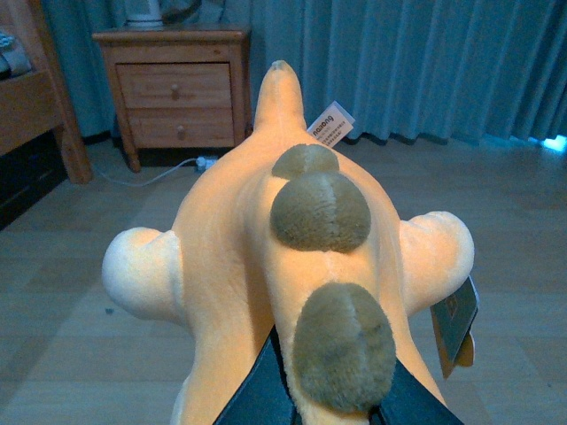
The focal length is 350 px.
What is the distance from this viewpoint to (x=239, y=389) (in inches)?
2.53

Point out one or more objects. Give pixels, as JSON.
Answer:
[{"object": "paper tags", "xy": [329, 127]}]

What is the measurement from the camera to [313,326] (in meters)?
0.065

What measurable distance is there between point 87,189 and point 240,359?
1.363 meters

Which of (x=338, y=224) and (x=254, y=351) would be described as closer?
(x=338, y=224)

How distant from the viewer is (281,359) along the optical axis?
6.8 centimetres

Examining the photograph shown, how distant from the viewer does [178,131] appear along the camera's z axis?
138.3cm

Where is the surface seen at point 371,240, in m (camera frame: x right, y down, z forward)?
(0.021, 0.006, 0.082)

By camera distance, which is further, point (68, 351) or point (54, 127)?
point (54, 127)

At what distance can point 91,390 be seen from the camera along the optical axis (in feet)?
2.142

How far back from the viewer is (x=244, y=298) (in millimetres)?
115

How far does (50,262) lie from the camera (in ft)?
3.110

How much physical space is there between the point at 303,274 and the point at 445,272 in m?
0.121

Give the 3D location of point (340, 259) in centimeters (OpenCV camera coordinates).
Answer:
(1.2, 0.9, 7.2)

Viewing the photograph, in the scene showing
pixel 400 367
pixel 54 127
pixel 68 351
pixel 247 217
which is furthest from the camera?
pixel 54 127

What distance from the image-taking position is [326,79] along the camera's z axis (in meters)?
1.537

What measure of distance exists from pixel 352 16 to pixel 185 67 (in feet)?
2.295

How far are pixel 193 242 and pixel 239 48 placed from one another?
124.8 cm
